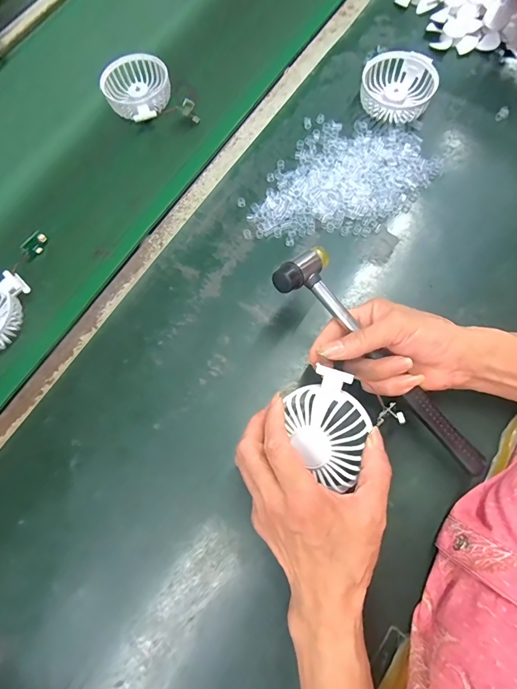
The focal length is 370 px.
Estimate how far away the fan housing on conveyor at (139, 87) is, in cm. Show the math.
Endpoints: (99, 87), (171, 87)
Physical size ~ 9.6 cm
Apparent size = 171 - 99 = 72 px
Depth = focal length * physical size / apparent size = 370 * 9.6 / 72 = 49.3 cm
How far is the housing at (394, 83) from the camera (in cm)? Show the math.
Endpoints: (360, 87), (438, 87)
Physical size ~ 9.7 cm
Apparent size = 438 - 360 = 78 px
Depth = focal length * physical size / apparent size = 370 * 9.7 / 78 = 46.0 cm
